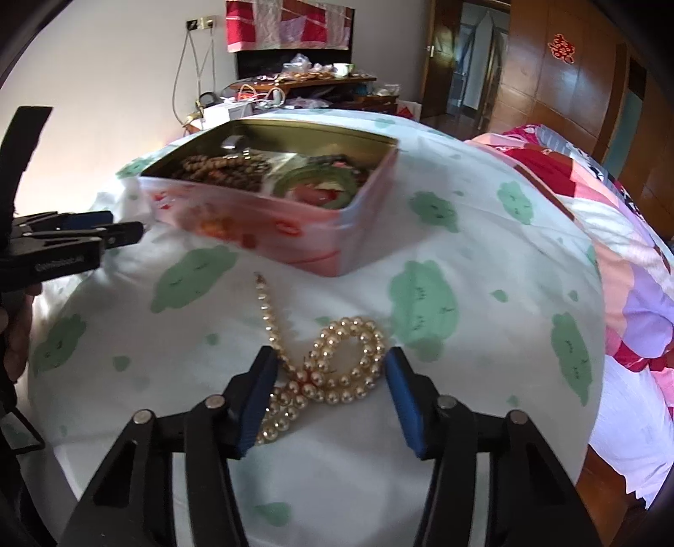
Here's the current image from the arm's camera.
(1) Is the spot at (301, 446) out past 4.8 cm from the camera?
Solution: Yep
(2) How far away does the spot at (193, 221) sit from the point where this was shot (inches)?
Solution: 6.7
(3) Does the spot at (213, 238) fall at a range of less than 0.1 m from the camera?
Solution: Nope
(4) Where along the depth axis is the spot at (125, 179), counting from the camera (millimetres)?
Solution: 228
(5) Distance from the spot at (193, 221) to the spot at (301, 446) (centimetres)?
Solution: 16.7
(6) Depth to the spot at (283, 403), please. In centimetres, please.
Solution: 10.5
